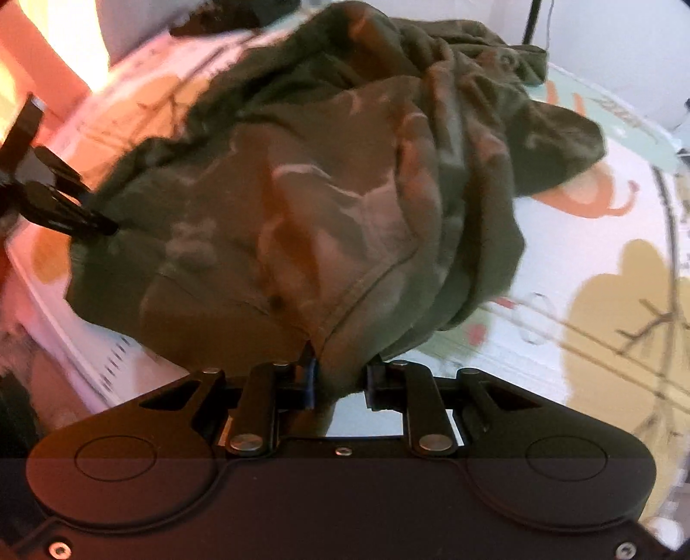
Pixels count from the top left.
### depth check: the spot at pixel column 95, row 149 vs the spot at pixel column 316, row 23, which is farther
the spot at pixel column 95, row 149

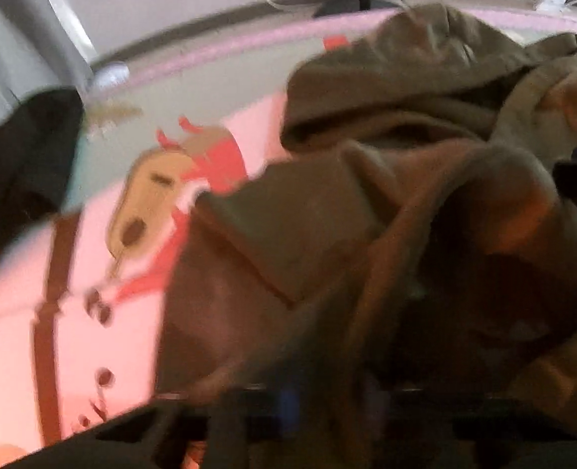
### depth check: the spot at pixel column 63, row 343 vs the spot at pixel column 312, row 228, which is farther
the spot at pixel column 63, row 343

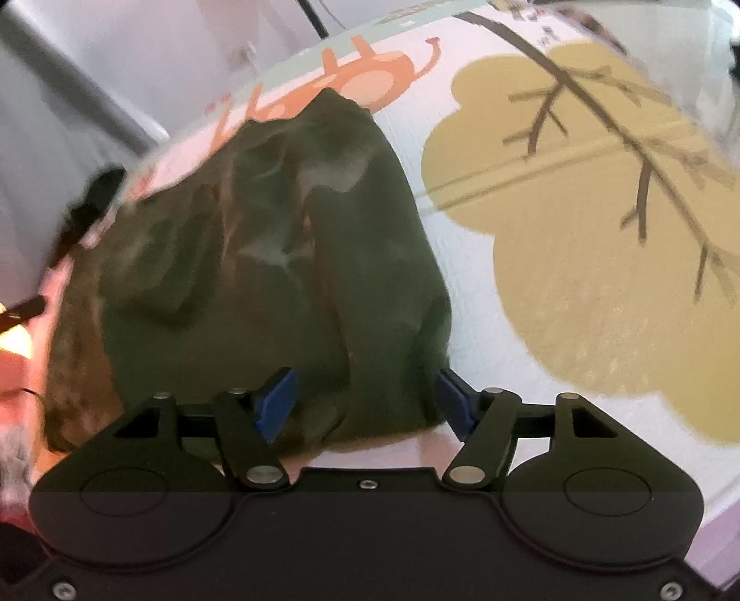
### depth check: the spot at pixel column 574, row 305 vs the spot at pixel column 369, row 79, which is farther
the spot at pixel column 369, row 79

